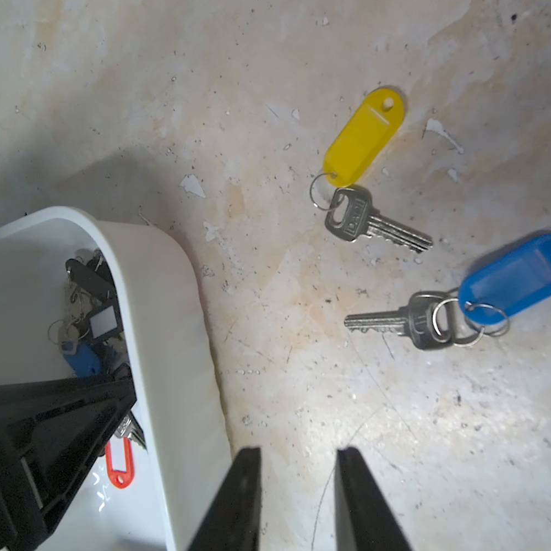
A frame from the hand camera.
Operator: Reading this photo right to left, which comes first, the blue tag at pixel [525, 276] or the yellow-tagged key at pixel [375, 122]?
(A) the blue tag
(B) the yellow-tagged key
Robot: A
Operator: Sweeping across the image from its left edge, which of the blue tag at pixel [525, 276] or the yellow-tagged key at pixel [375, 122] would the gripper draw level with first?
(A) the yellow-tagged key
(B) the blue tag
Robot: A
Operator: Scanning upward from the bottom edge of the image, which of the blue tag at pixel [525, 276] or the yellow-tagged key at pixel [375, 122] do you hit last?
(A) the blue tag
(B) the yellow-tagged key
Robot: B
